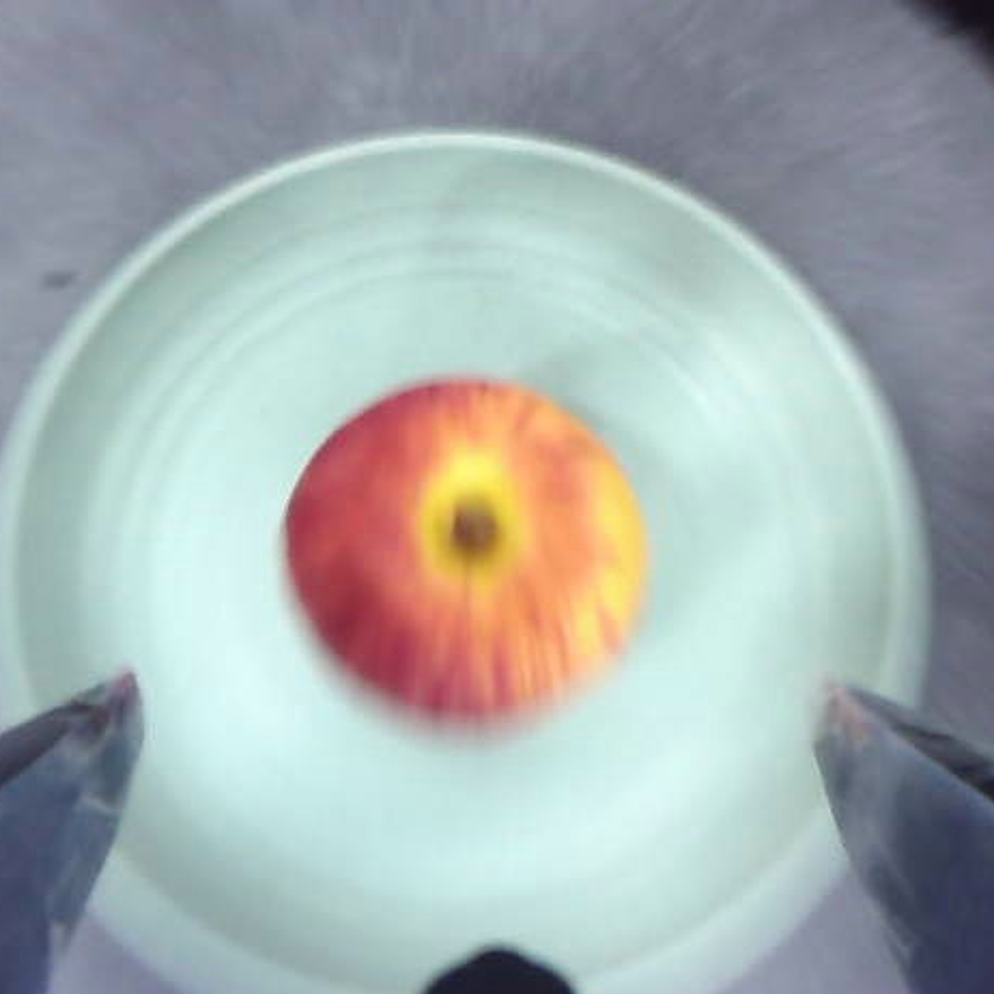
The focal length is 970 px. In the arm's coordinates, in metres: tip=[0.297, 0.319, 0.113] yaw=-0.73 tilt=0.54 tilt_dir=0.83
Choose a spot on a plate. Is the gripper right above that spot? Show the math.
Plate: at (209, 386)
Going straight down, the gripper lands at: (479, 695)
Offset right in the picture ~ -0.067 m
Offset up in the picture ~ 0.074 m
Picture right, in the arm's axes = (cos(yaw), sin(yaw)) = (cos(-0.73), sin(-0.73)) = (0.745, -0.667)
Picture up, in the arm's axes = (-sin(yaw), cos(yaw)) = (0.667, 0.745)
Move = offset right * picture right + offset up * picture up = -0.067 * (0.745, -0.667) + 0.074 * (0.667, 0.745) = (-0.001, 0.100) m
Target = tip + move = (0.297, 0.319) + (-0.001, 0.100) = (0.296, 0.419) m
Length of the move = sqrt((-0.001)**2 + 0.100**2) = 0.100 m
Lined up (within 0.02 m)? 0.100 >= 0.02, so no
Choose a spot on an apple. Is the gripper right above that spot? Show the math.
Apple: at (467, 547)
Going straight down, the gripper lands at: (479, 695)
Offset right in the picture ~ -0.003 m
Offset up in the picture ~ 0.026 m
Picture right, in the arm's axes = (cos(yaw), sin(yaw)) = (cos(-0.73), sin(-0.73)) = (0.745, -0.667)
Picture up, in the arm's axes = (-sin(yaw), cos(yaw)) = (0.667, 0.745)
Move = offset right * picture right + offset up * picture up = -0.003 * (0.745, -0.667) + 0.026 * (0.667, 0.745) = (0.015, 0.021) m
Target = tip + move = (0.297, 0.319) + (0.015, 0.021) = (0.312, 0.340) m
Length of the move = sqrt(0.015**2 + 0.021**2) = 0.026 m
Lined up (within 0.02 m)? 0.026 >= 0.02, so no
